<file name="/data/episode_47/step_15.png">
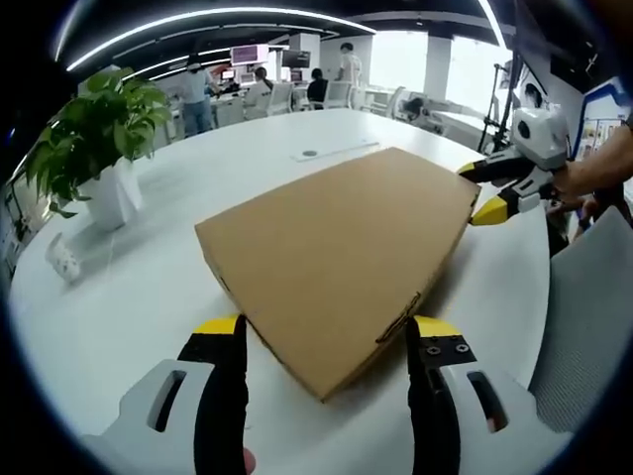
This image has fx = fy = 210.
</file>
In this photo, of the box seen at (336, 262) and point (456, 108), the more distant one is point (456, 108).
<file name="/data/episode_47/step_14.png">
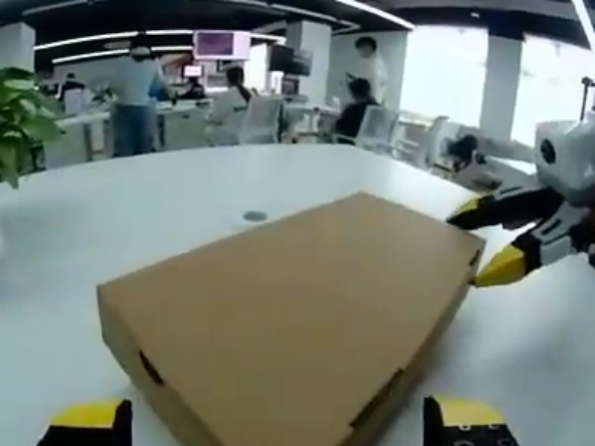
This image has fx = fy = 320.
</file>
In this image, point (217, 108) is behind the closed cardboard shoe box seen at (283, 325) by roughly 2587 millimetres.
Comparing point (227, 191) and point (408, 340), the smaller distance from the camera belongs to point (408, 340).
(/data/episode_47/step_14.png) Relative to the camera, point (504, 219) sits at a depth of 281 millimetres.
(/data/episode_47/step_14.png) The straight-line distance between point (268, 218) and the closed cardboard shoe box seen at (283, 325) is 355 millimetres.
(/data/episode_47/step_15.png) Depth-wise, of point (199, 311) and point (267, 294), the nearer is point (267, 294).
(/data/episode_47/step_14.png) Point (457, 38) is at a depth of 4285 millimetres.
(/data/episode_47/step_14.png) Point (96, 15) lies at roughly 3899 millimetres from the camera.
